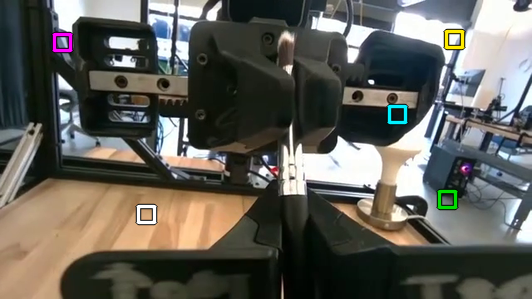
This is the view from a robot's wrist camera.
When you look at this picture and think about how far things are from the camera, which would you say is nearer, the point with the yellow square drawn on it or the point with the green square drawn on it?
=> the point with the green square drawn on it
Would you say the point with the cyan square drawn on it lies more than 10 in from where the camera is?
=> no
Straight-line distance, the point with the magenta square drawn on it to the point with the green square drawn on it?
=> 135.2 in
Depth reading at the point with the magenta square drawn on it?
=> 18.0 in
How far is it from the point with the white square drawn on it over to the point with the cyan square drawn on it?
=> 16.5 in
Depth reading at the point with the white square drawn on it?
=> 17.6 in
